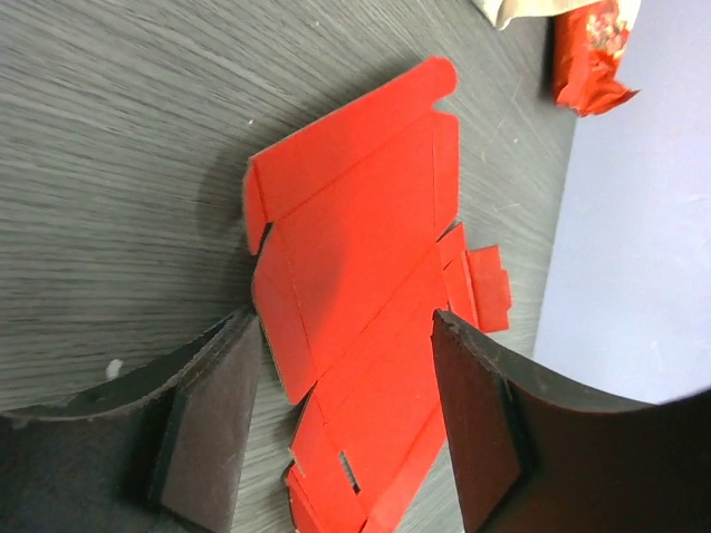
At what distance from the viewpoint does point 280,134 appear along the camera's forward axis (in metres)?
0.152

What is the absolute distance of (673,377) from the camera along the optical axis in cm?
49.4

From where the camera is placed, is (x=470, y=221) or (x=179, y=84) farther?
(x=470, y=221)

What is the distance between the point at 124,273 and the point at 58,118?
0.130ft

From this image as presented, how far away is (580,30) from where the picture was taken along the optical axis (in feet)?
1.214

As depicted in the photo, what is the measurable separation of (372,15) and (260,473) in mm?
191

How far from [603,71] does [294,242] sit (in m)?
0.469

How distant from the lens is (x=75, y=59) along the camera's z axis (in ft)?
0.324

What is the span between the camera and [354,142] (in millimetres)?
173

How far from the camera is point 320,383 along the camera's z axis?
0.189m

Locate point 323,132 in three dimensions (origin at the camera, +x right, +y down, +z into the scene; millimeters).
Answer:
(-12, -48, 156)

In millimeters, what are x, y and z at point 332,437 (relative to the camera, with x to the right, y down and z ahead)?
(-11, 79, 202)

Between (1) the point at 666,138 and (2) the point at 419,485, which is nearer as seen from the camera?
(2) the point at 419,485

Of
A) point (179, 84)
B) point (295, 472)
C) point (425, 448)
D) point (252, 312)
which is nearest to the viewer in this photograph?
point (179, 84)

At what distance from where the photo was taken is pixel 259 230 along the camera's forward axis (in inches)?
5.60

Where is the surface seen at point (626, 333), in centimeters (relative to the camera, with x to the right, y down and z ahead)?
(32.5, 8.1, 52.0)

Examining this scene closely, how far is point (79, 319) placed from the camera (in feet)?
0.353

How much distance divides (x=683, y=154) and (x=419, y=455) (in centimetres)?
47.3

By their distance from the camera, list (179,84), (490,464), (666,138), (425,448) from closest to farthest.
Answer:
(490,464) < (179,84) < (425,448) < (666,138)

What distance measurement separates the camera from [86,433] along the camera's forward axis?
0.053 m

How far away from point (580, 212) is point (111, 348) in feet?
1.861

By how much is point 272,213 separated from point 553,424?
107mm

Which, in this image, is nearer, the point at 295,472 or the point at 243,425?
the point at 243,425
